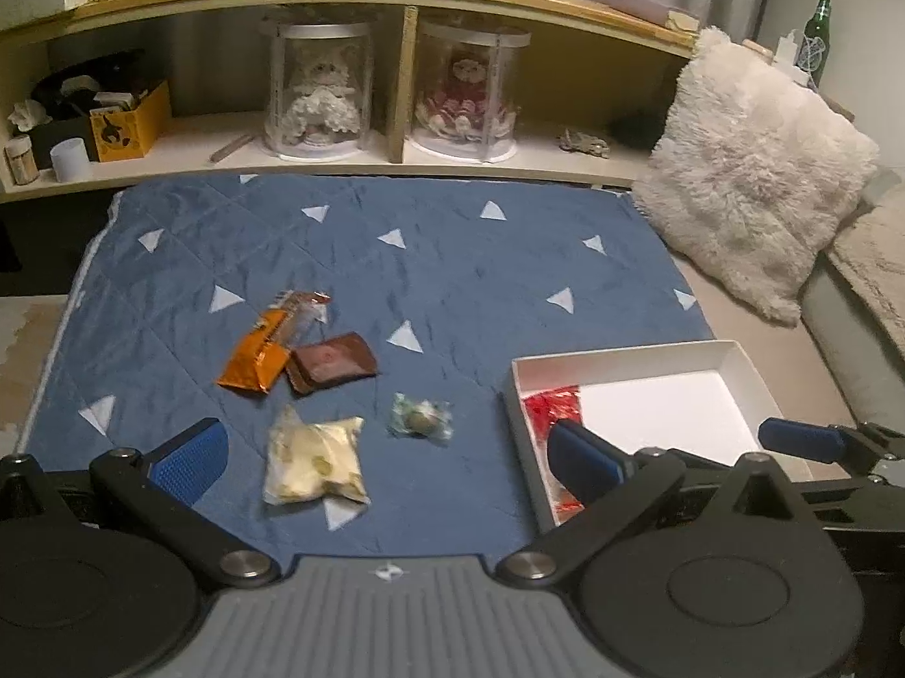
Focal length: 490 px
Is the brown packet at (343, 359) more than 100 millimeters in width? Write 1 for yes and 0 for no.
0
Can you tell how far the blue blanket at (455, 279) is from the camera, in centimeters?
Approx. 57.7 centimeters.
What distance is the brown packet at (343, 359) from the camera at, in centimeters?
Approx. 47.5 centimeters.
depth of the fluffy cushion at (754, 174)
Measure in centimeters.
Approx. 53.0 centimeters.
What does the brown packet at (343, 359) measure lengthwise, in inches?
Approx. 3.4 inches.
